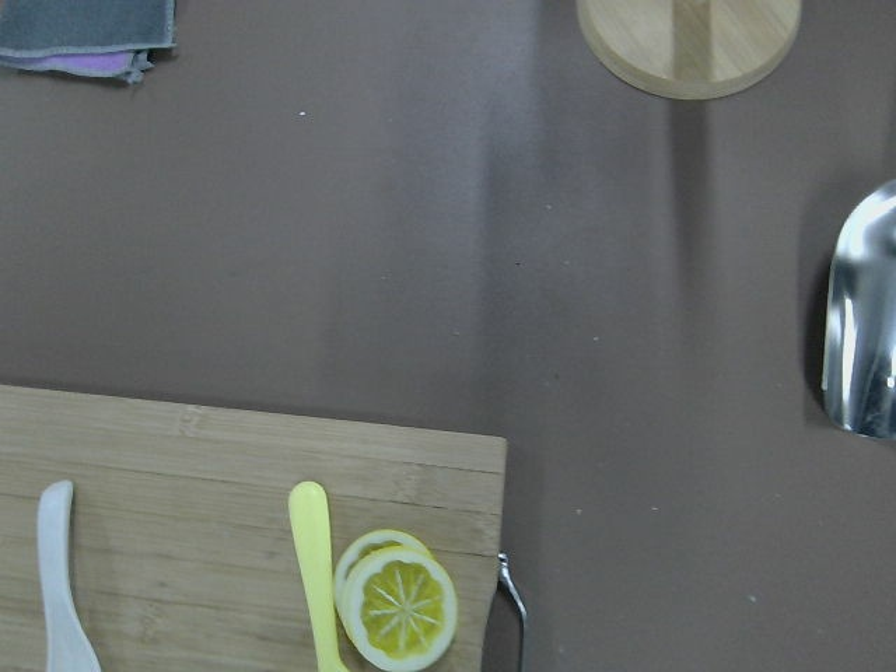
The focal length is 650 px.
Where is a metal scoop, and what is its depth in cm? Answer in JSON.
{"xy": [860, 339], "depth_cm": 36.2}
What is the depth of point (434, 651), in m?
0.33
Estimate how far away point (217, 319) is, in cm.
41.5
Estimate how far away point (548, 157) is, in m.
0.43
